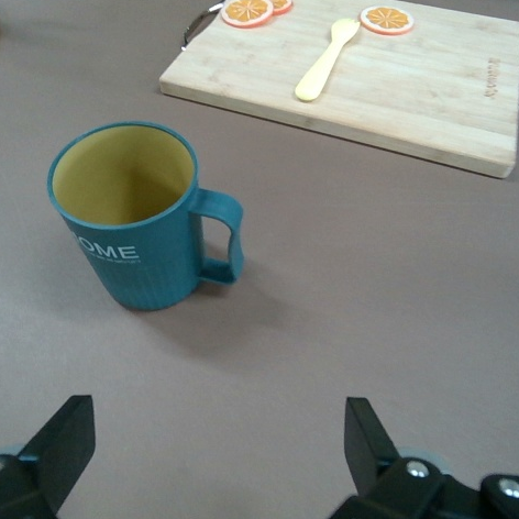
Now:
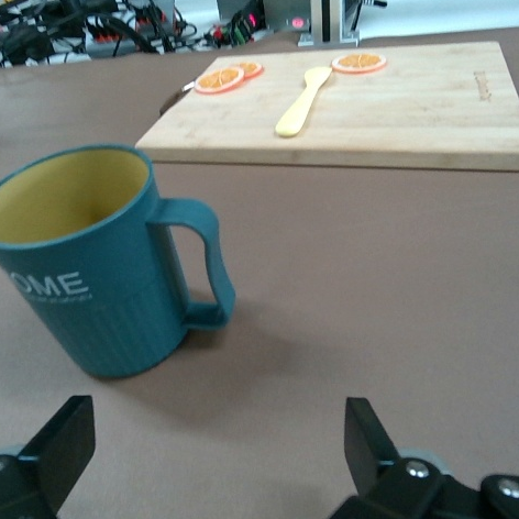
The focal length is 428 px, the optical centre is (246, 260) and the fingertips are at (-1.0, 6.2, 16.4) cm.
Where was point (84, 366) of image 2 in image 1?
[118, 298]
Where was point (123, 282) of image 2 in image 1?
[164, 252]
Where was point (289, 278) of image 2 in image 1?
[287, 245]
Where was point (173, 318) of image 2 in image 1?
[192, 274]
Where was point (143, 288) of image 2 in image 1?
[177, 256]
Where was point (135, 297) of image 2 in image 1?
[170, 262]
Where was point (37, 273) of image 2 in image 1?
[102, 242]
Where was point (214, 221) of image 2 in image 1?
[240, 212]
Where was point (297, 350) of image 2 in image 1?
[288, 310]
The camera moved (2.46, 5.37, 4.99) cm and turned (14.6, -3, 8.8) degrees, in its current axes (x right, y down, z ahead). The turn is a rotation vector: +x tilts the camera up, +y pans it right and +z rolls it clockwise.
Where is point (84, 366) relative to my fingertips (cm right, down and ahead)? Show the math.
In image 1: (118, 298)
Lens distortion: small
With the camera's turn undone = (118, 298) rotated by (-14.6, 3, -8.8) degrees = (151, 430)
Shift in x = 151 - 84 = 67 px
Pixels from centre = 151 - 246 = -95 px
Depth = (focal length · move right - pixels from centre · move ahead) / shift = (428 · 2.46 - (-95) · 4.99) / 67 = (1052.88 - (-474.05)) / 67 = 1526.93 / 67 = 22.8 cm
Right of the camera = (x - centre x) · depth / focal length = (84 - 246) · 22.8 / 428 = -8.6 cm
Down from the camera = (y - centre y) · depth / focal length = (366 - 260) · 22.8 / 428 = 5.6 cm
From the fingertips = (right, down, depth) - fingertips = (-8.6, 5.6, 22.8) - (-1.0, 6.2, 16.4) = (-7.6, -0.6, 6.4) cm
Would closing now pinch that exact spot? no
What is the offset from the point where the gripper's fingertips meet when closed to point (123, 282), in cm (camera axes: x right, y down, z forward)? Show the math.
In image 1: (164, 252)
Lens distortion: small
With the camera's turn undone = (164, 252) rotated by (-14.6, 3, -8.8) degrees = (193, 374)
Shift in y = 374 - 282 = 92 px
Pixels from centre = 374 - 260 = 114 px
Depth = (focal length · move down - pixels from centre · move ahead) / shift = (428 · 5.37 - 114 · 4.99) / 92 = (2298.36 - 568.86) / 92 = 1729.5 / 92 = 18.8 cm
Right of the camera = (x - centre x) · depth / focal length = (123 - 246) · 18.8 / 428 = -5.4 cm
Down from the camera = (y - centre y) · depth / focal length = (282 - 260) · 18.8 / 428 = 1.0 cm
From the fingertips = (right, down, depth) - fingertips = (-5.4, 1.0, 18.8) - (-1.0, 6.2, 16.4) = (-4.4, -5.2, 2.4) cm
Would closing now pinch that exact spot? no
